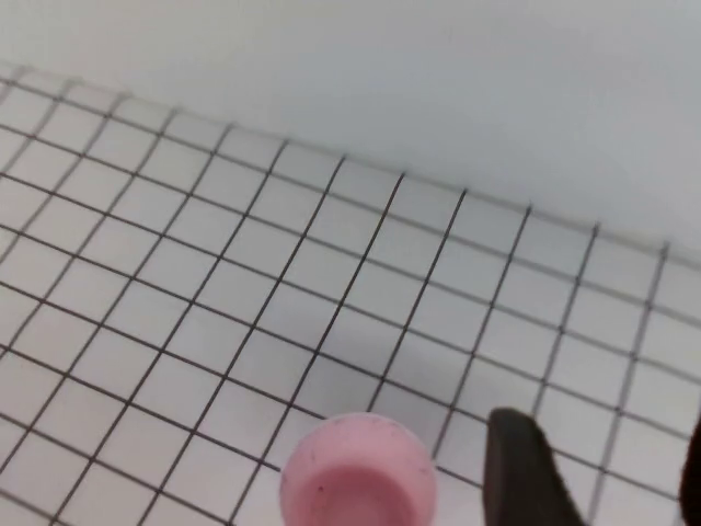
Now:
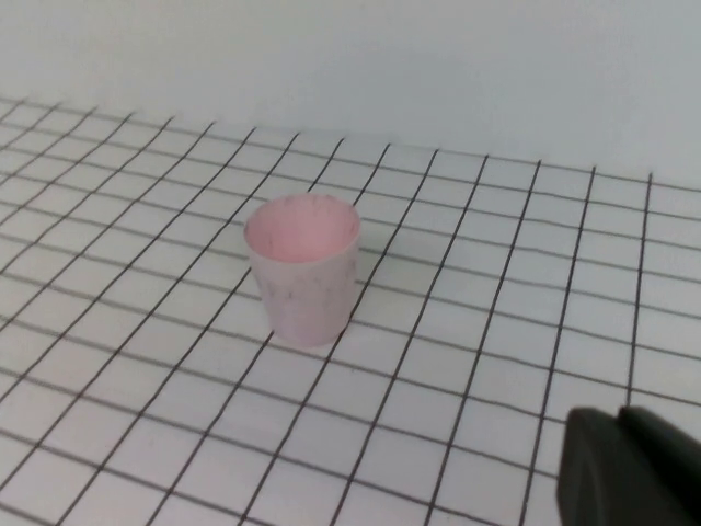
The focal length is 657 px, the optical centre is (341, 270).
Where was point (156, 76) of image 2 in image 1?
[151, 71]
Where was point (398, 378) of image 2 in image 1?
out of view
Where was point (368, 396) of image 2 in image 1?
out of view
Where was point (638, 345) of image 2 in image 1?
out of view
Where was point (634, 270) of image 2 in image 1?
out of view
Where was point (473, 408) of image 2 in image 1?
out of view
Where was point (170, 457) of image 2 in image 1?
out of view
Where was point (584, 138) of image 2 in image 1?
out of view
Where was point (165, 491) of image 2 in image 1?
out of view
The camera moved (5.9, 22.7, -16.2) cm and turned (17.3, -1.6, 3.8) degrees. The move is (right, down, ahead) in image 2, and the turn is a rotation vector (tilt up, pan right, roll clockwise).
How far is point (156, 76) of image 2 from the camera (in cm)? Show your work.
In image 1: (151, 71)
Lens distortion: small
Corrected for the turn = (151, 71) rotated by (-17.3, 1.6, -3.8) degrees = (172, 287)
Shift in y = 287 - 76 = 211 px
Pixels from centre = 287 - 270 = 17 px
Depth = (focal length * move down - pixels from centre * move ahead) / shift = (657 * 22.7 - 17 * (-16.2)) / 211 = (14913.9 - (-275.4)) / 211 = 15189.3 / 211 = 72.0 cm
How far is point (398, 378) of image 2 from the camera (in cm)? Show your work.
In image 1: out of view, so can't triangulate
Depth ~ 45.5 cm
